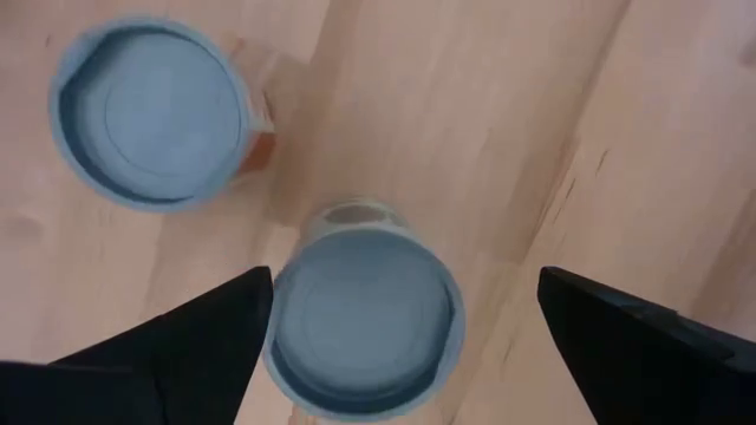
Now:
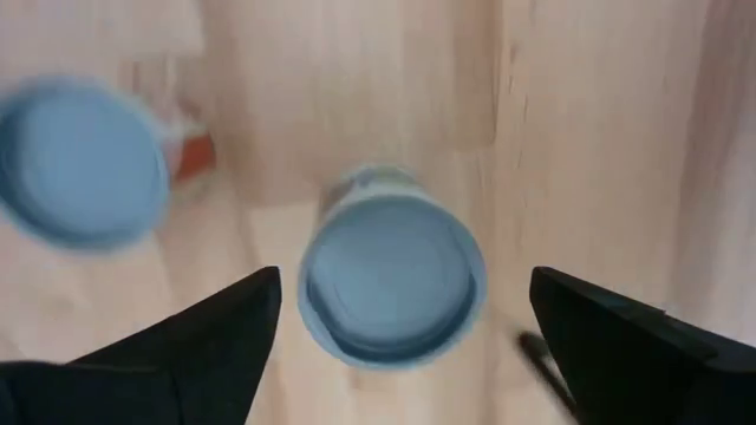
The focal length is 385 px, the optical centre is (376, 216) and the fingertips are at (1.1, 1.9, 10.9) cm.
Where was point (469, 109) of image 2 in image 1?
[513, 222]
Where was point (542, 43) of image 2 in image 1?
[596, 193]
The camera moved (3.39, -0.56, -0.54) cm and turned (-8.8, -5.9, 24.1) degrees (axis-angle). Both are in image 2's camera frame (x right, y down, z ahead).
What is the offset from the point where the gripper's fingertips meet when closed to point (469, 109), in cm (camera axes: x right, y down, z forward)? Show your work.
In image 1: (513, 222)
Lens distortion: small
Corrected for the turn = (513, 222) rotated by (8.8, 5.9, -24.1) degrees = (539, 94)
Shift in x = 539 - 469 = 70 px
Pixels from centre = 539 - 376 = 163 px
Depth = (focal length * move right - pixels from centre * move ahead) / shift = (385 * 3.39 - 163 * (-0.54)) / 70 = (1305.15 - (-88.02)) / 70 = 1393.17 / 70 = 19.9 cm
Right of the camera = (x - centre x) * depth / focal length = (469 - 376) * 19.9 / 385 = 4.8 cm
Down from the camera = (y - centre y) * depth / focal length = (109 - 216) * 19.9 / 385 = -5.5 cm
From the fingertips = (right, down, depth) - fingertips = (4.8, -5.5, 19.9) - (1.1, 1.9, 10.9) = (3.7, -7.4, 9.0) cm
Between the fingers? no
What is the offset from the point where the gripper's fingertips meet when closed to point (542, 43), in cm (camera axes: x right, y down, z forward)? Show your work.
In image 1: (596, 193)
Lens distortion: small
Corrected for the turn = (596, 193) rotated by (8.8, 5.9, -24.1) degrees = (616, 23)
Shift in x = 616 - 542 = 74 px
Pixels from centre = 616 - 376 = 240 px
Depth = (focal length * move right - pixels from centre * move ahead) / shift = (385 * 3.39 - 240 * (-0.54)) / 74 = (1305.15 - (-129.6)) / 74 = 1434.75 / 74 = 19.4 cm
Right of the camera ~ 8.5 cm
Down from the camera ~ -8.9 cm
From the fingertips = (right, down, depth) - fingertips = (8.5, -8.9, 19.4) - (1.1, 1.9, 10.9) = (7.4, -10.8, 8.5) cm
Between the fingers? no
